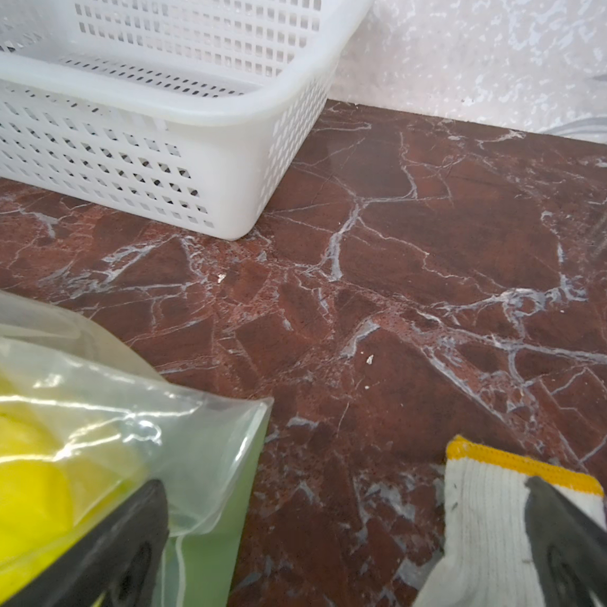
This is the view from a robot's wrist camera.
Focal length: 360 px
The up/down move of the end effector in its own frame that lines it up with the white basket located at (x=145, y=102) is 87 mm up.
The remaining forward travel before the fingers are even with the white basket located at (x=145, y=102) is 82 mm.
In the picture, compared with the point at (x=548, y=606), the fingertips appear higher.
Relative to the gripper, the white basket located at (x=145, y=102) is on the left.
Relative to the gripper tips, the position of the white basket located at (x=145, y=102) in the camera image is higher.
